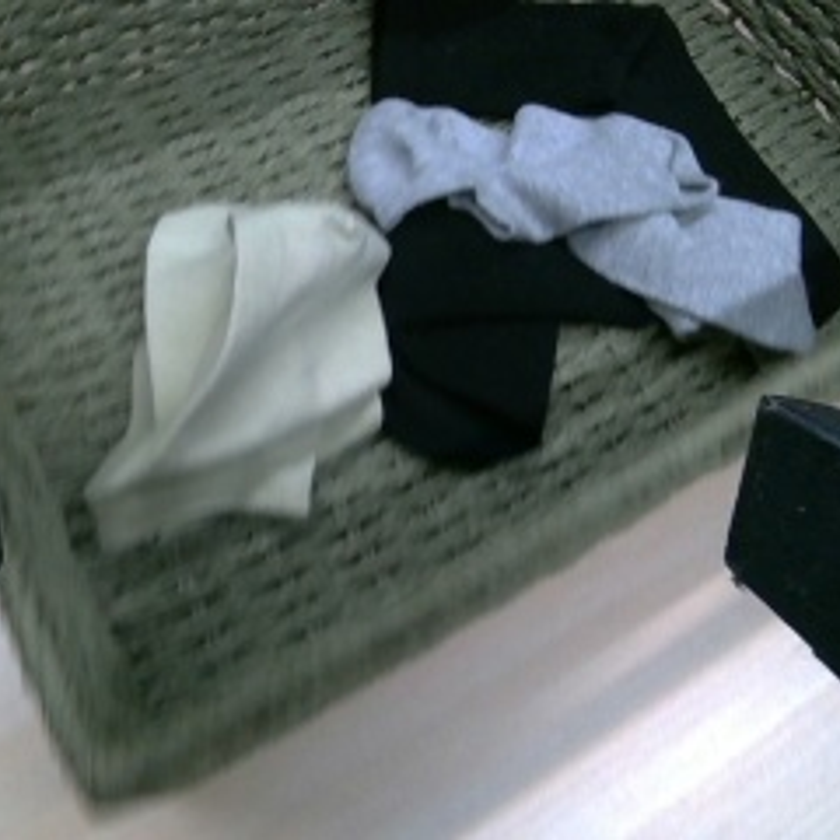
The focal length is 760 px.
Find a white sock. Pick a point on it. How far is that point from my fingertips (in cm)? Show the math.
Where the fingertips would meet: pixel (382, 433), depth ≈ 11.2 cm
White sock: pixel (260, 358), depth ≈ 25.2 cm
Forward = object depth − fingertip depth = 25.2 − 11.2 = 14.0 cm
Right of the fingertips ≈ -2.8 cm
Down from the fingertips ≈ -2.2 cm
Distance = √(forward² + right² + down²) = √(14.0² + (-2.8)² + (-2.2)²) = 14.4 cm
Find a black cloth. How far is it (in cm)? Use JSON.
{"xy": [481, 295], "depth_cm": 27.7}
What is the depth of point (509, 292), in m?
0.278
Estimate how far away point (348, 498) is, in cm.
25.7
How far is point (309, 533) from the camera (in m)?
0.251
